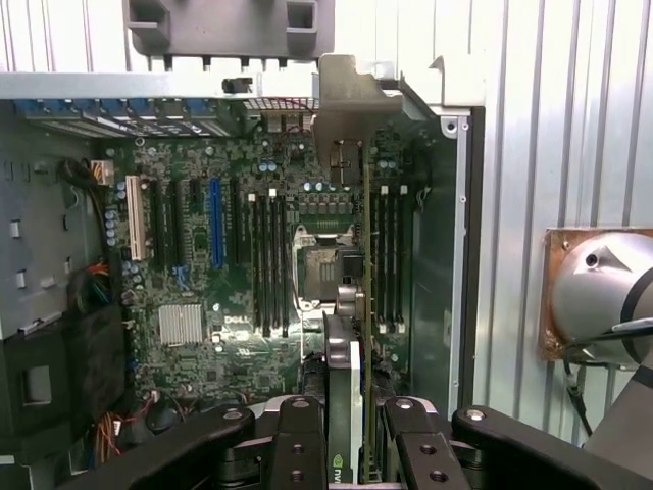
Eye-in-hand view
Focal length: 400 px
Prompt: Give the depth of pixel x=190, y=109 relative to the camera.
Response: Approximately 30.2 cm

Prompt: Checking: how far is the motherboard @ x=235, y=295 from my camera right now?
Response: Approximately 43.4 cm

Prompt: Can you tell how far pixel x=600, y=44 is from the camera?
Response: Approximately 43.9 cm

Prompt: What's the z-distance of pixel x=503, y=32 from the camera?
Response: Approximately 43.3 cm

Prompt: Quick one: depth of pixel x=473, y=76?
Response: Approximately 27.1 cm

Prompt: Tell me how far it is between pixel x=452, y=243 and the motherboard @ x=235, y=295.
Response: Approximately 24.3 cm

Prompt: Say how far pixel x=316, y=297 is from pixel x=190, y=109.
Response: Approximately 22.7 cm

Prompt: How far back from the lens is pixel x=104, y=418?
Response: Approximately 37.7 cm

